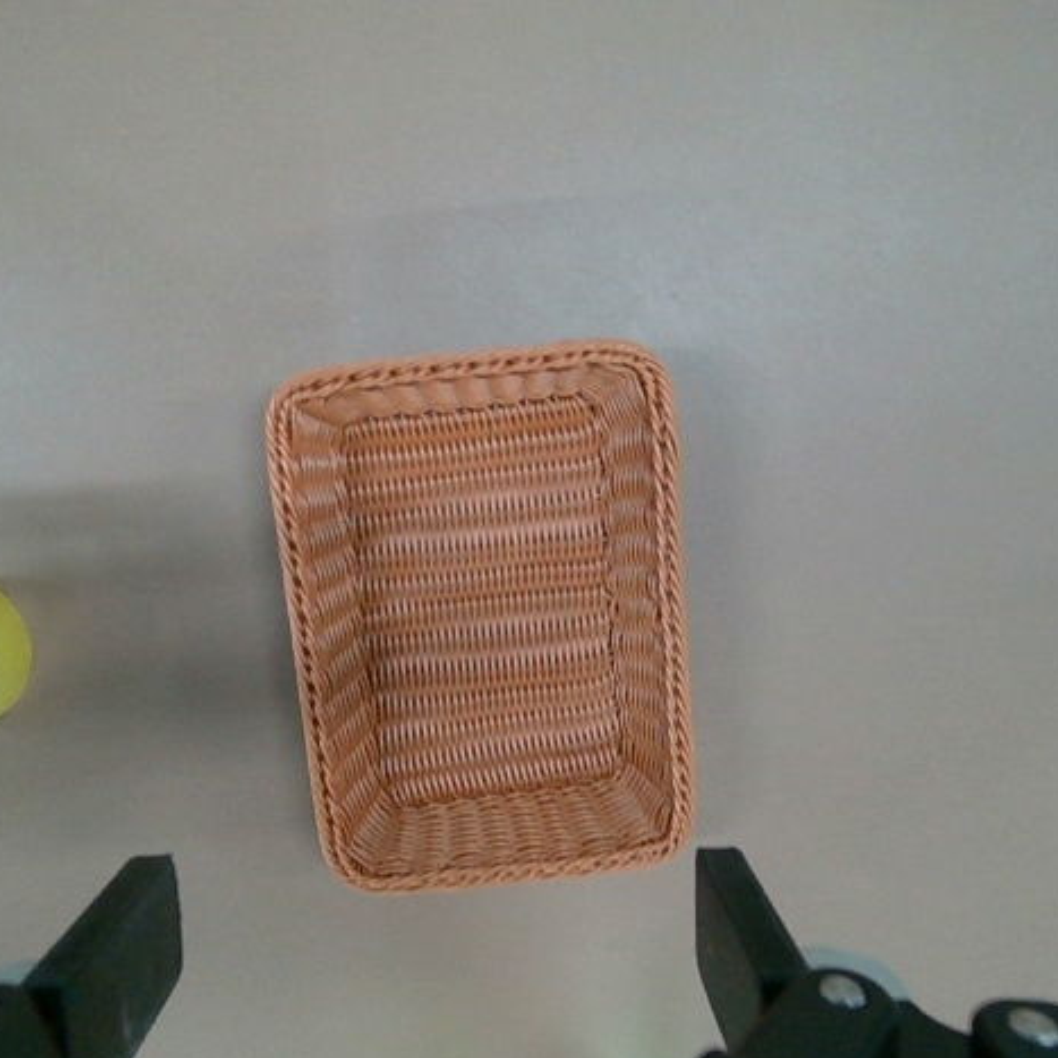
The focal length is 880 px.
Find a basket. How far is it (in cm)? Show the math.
Position in the image: (479, 504)
Edges: (463, 357), (516, 880)
Span in the image = √((516 − 463)² + (880 − 357)²) = 526 px
True span ≈ 33.9 cm
Depth = focal length × true span ÷ span in the image = 880 × 33.9 ÷ 526 = 56.7 cm
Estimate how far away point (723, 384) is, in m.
0.583
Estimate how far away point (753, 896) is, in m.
0.129
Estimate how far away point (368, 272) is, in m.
0.569
